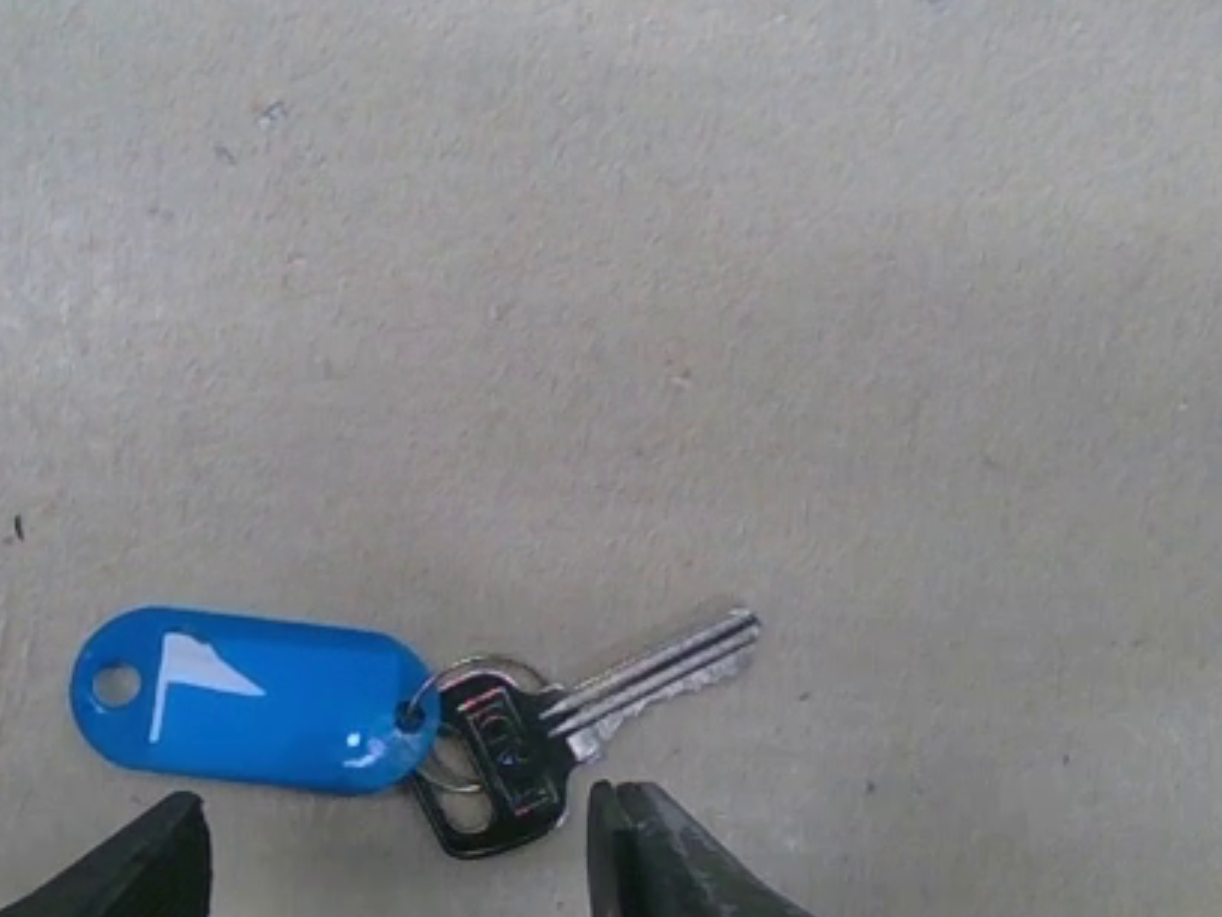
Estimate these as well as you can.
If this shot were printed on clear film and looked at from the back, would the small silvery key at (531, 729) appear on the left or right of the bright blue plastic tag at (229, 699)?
left
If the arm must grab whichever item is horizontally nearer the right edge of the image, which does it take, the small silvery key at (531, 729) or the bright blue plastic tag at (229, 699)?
the small silvery key
